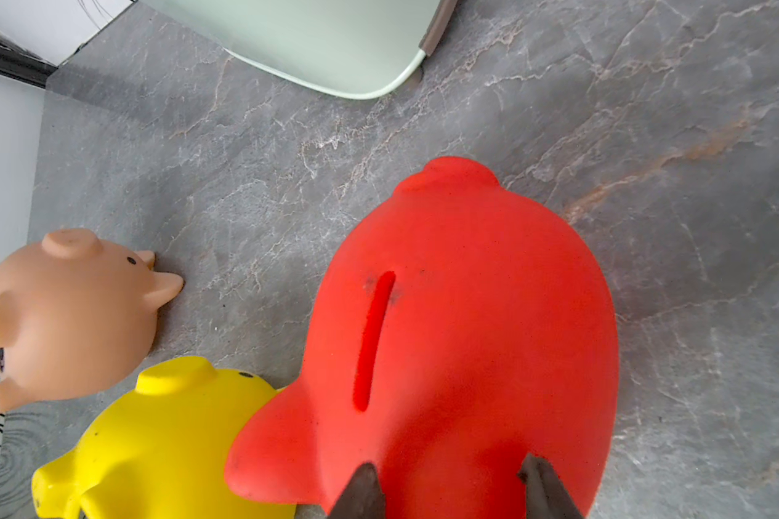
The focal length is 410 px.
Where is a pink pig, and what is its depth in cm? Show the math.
Pixel: (72, 298)
Opposite edges: (61, 230), (94, 392)
Size in the image = √((94 - 61)² + (392 - 230)²) = 165 px
Physical size ≈ 11.5 cm
Distance = focal length · physical size / size in the image = 410 · 11.5 / 165 = 28.6 cm
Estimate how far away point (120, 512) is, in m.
0.16
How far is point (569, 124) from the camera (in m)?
0.19
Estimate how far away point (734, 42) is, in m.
0.16
